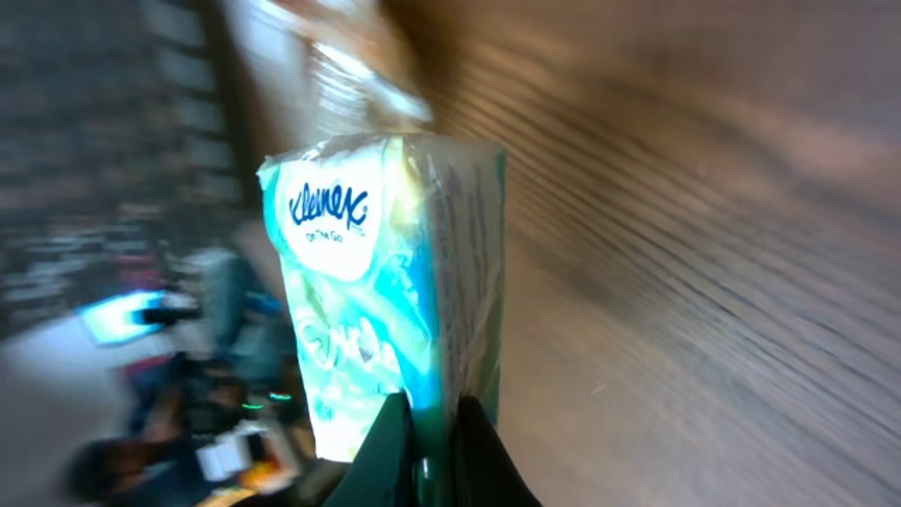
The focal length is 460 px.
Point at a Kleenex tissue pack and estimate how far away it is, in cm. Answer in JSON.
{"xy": [383, 203], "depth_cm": 7.2}
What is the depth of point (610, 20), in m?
0.126
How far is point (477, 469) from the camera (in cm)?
6.4
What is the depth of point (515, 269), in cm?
19.7
